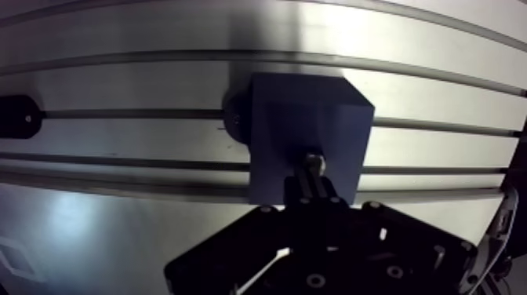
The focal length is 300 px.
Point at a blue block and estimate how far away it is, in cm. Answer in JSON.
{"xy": [311, 118], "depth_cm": 17.3}
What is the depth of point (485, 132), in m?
0.256
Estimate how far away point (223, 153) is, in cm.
26.5
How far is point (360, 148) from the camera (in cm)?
18.2
